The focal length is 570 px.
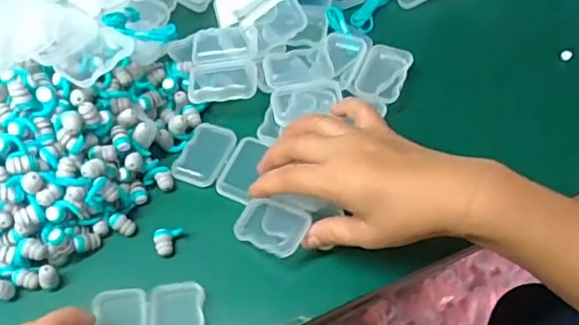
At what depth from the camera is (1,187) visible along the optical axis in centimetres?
39.0

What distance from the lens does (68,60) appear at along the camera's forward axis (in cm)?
43.1

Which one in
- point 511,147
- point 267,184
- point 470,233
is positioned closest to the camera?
point 470,233

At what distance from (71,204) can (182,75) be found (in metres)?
0.15

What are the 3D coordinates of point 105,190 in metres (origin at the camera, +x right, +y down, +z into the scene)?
(-0.131, 0.020, 0.401)

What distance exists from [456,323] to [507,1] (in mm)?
625

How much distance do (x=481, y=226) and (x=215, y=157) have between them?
0.702 ft

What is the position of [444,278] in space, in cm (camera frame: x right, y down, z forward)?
(27.5, 20.9, 100.3)

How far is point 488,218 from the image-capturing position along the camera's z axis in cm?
32.9

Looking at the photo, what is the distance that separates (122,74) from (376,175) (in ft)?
0.74

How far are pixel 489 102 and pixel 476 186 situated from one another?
30.0 cm

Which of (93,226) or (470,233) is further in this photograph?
(93,226)

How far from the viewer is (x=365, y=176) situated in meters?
0.35

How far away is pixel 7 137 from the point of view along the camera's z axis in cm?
39.3

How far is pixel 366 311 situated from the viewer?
983 millimetres

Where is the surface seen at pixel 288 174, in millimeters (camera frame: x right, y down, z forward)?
(-1, 9, 375)

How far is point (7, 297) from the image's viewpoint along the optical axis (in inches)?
15.25

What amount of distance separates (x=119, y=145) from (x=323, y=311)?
0.633ft

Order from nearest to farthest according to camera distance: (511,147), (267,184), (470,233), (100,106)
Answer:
(470,233), (267,184), (100,106), (511,147)

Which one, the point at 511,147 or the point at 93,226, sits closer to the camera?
the point at 93,226

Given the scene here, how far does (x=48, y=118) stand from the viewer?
0.41 meters

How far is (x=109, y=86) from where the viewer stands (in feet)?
1.48

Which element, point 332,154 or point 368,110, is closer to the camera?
point 332,154
